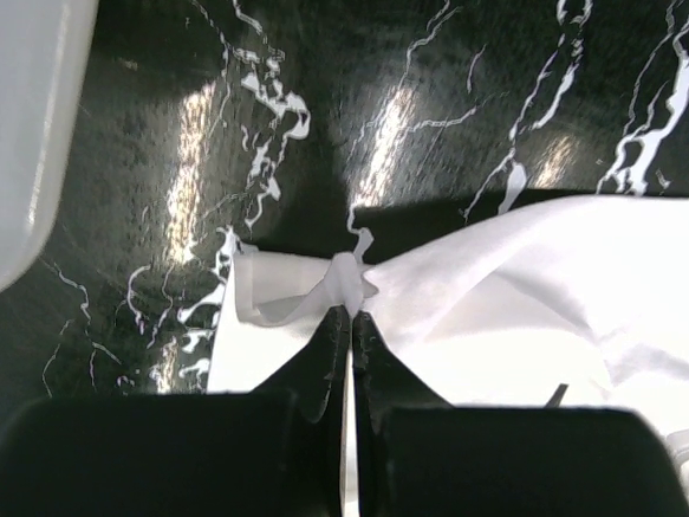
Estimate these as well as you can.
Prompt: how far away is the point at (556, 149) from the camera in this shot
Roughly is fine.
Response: ~195 mm

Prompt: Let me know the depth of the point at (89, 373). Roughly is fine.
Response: ~241 mm

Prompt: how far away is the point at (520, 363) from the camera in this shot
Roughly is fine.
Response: ~258 mm

